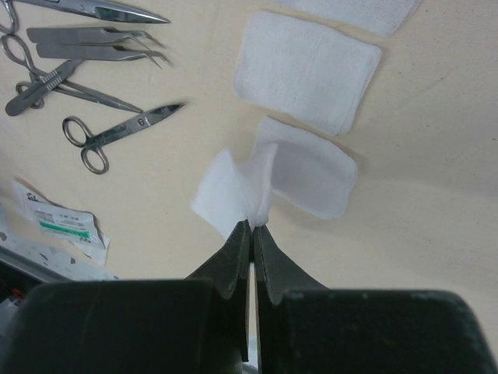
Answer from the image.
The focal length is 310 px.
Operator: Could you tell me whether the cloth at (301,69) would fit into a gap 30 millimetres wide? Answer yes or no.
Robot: no
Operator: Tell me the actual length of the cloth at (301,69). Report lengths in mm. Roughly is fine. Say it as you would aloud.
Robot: sixty-nine millimetres
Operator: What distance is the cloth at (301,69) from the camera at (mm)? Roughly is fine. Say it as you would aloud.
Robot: one hundred sixty millimetres
